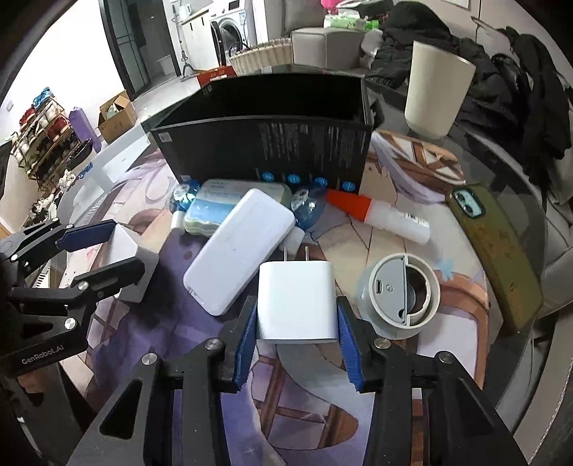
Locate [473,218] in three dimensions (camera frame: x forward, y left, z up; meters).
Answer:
(0.151, -0.161, 0.027)

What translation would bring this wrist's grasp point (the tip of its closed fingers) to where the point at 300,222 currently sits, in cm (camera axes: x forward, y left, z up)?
(1.8, -0.1, 5.4)

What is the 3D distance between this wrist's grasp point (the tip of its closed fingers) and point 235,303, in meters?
0.043

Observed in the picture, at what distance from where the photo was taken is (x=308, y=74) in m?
0.172

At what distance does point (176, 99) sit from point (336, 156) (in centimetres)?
219.1

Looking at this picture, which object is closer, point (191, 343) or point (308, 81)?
point (191, 343)

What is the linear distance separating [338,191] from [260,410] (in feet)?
0.526

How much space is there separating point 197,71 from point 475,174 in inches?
120.99

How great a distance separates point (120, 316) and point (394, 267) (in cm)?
21.3

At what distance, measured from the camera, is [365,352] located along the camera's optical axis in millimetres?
72

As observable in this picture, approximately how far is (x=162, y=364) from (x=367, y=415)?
11.5cm

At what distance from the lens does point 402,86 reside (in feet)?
1.584

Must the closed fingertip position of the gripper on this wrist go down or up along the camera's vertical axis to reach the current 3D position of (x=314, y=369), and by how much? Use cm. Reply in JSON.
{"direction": "down", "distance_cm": 3.5}

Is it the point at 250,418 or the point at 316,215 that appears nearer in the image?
the point at 250,418

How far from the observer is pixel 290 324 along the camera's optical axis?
102 millimetres

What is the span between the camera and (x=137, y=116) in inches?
56.59

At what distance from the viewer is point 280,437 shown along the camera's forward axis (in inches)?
3.74

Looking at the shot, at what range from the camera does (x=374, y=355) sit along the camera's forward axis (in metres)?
0.072

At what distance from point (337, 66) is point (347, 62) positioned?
65 mm

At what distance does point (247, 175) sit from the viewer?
0.556ft

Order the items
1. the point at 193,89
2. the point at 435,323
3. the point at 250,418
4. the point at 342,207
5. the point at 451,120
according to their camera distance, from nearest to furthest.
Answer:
the point at 250,418
the point at 435,323
the point at 342,207
the point at 451,120
the point at 193,89

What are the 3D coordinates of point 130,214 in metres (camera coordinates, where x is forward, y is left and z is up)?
(0.187, 0.181, 0.037)

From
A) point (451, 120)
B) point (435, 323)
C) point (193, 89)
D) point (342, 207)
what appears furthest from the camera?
point (193, 89)

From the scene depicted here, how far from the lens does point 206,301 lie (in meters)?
0.131

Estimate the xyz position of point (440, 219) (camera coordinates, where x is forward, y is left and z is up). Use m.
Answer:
(0.163, -0.127, 0.026)

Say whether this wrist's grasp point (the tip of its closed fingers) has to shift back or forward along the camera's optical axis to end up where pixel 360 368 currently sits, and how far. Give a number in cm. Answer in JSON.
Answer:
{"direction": "back", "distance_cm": 6.1}

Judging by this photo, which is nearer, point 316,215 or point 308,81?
point 316,215
